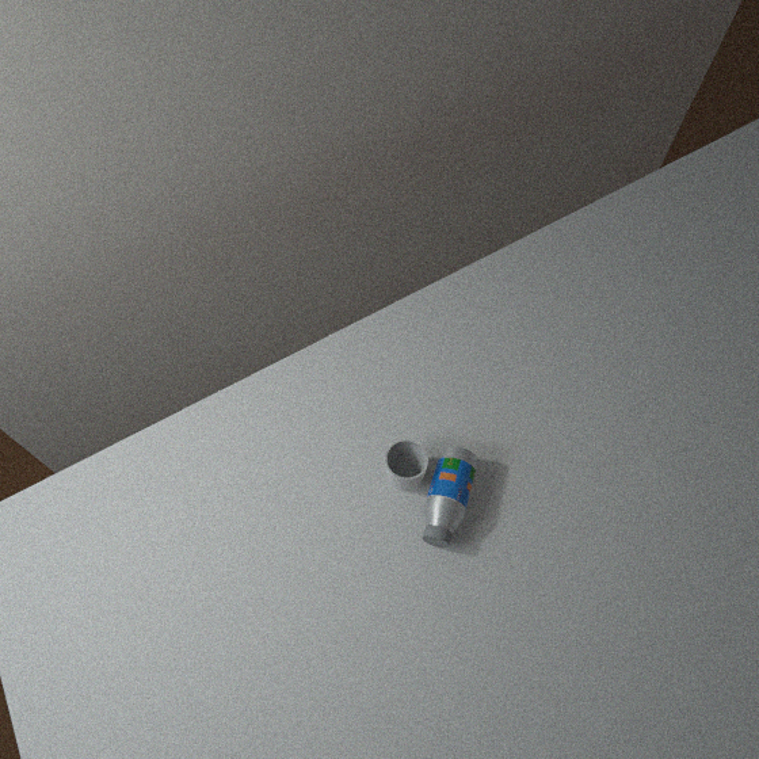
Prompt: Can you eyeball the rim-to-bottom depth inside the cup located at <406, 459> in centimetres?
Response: 4.5 cm

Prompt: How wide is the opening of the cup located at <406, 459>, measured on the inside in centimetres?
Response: 4.4 cm

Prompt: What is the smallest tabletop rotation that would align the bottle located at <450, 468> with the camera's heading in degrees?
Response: 18 deg

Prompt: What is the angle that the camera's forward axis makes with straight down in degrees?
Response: 33 deg

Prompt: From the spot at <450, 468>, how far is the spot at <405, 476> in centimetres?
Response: 6.3 cm

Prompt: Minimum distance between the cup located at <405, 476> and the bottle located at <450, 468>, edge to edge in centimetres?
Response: 1.0 cm

